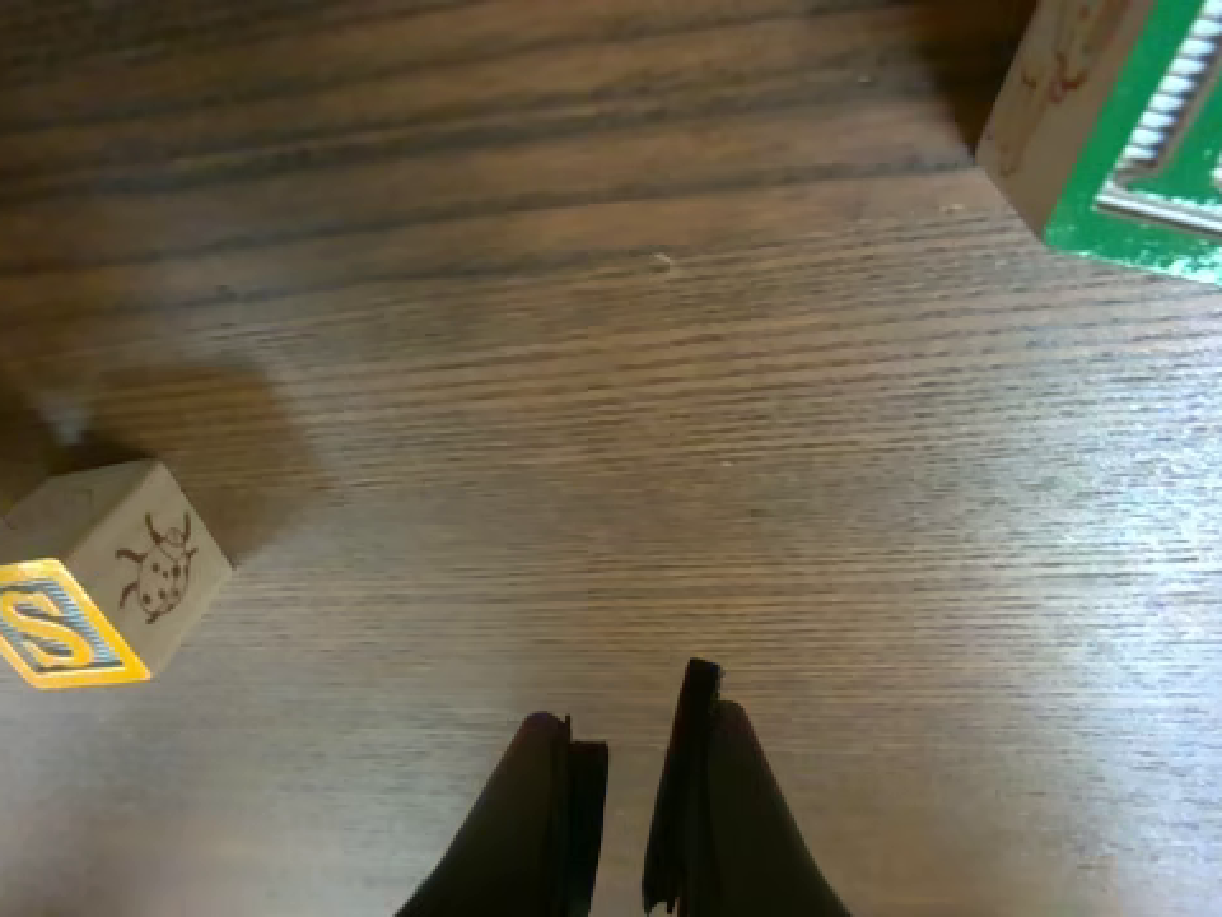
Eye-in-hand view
<question>Before I pick it up, is the yellow-faced cube near column 87, row 582 wider than 6.6 centimetres?</question>
<answer>no</answer>
